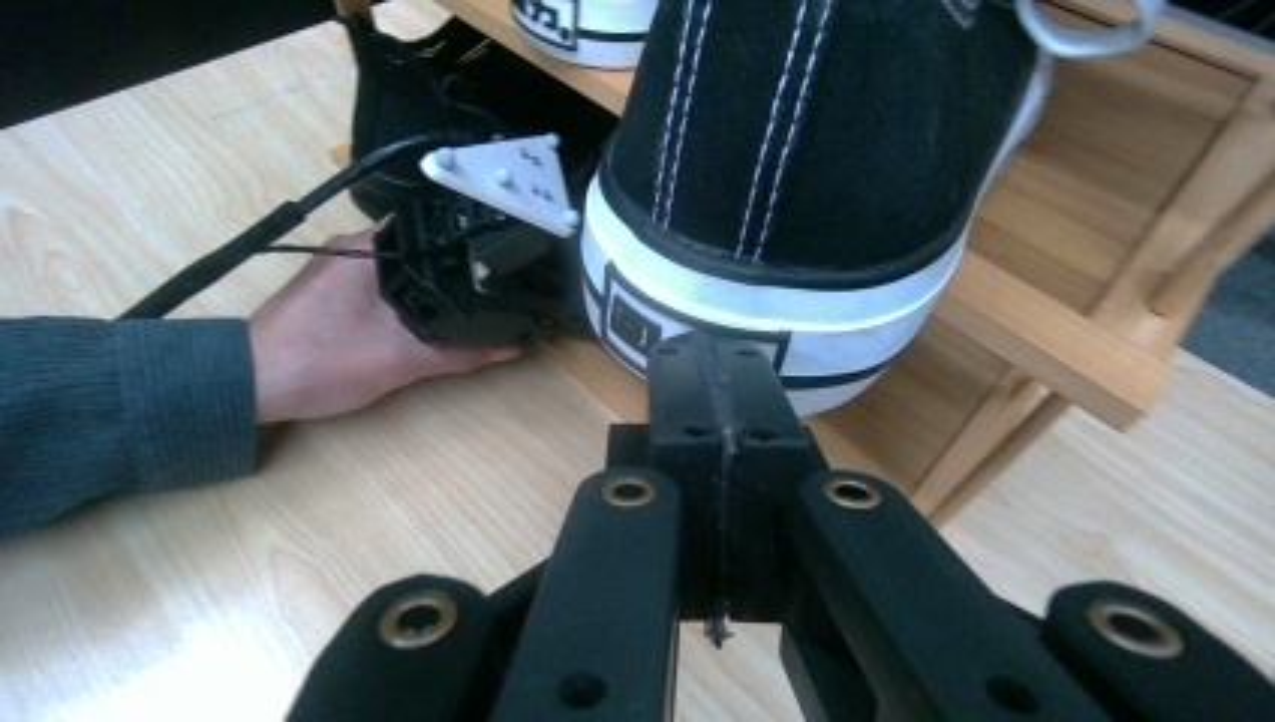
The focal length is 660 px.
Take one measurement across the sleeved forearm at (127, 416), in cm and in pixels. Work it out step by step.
True span ≈ 7.3 cm
Endpoints: (127, 323), (127, 491)
Span in the image = 491 − 323 = 168 px
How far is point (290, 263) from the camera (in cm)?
41.8
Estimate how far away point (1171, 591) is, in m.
0.326
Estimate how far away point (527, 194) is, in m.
0.257
